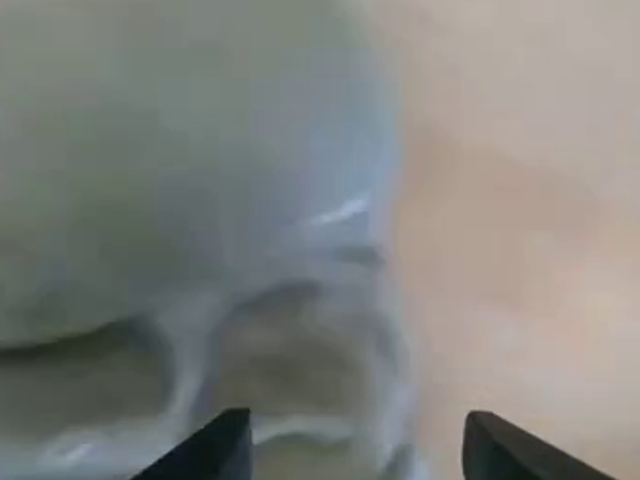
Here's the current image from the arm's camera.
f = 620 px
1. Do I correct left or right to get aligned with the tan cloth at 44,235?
left
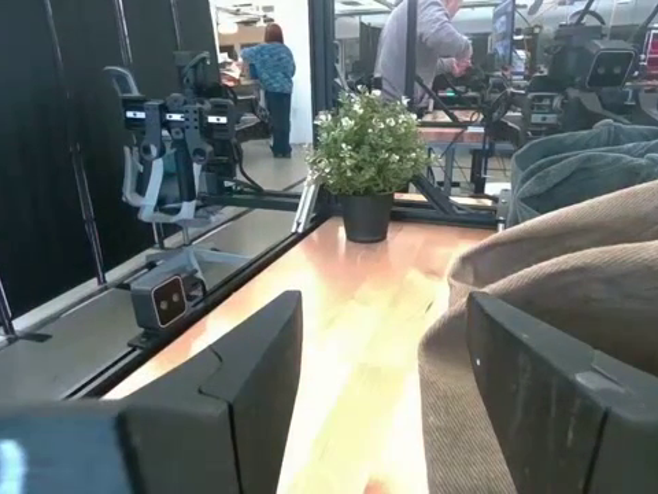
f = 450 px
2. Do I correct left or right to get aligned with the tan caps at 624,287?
right
